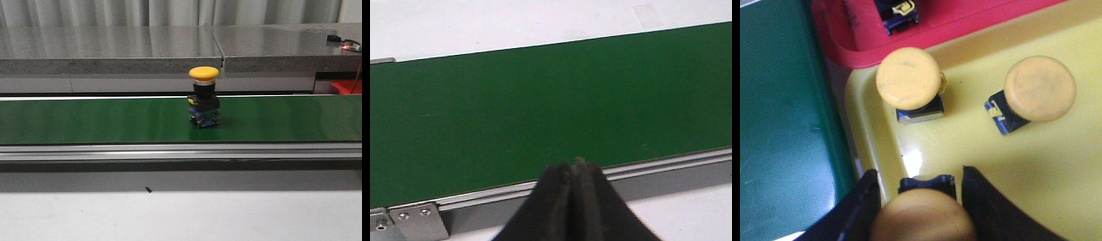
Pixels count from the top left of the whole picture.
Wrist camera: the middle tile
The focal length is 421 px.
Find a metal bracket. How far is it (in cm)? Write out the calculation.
Position in the image: (420, 220)
Edge pixels: (397, 227), (443, 220)
Size in pixels = sqrt((443 - 397)^2 + (227 - 220)^2) = 47 px
Actual size ≈ 3.5 cm
Depth = focal length * actual size / size in pixels = 421 * 3.5 / 47 = 31.4 cm
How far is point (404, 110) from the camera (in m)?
0.367
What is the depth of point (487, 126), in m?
0.359
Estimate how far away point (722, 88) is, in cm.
39.6
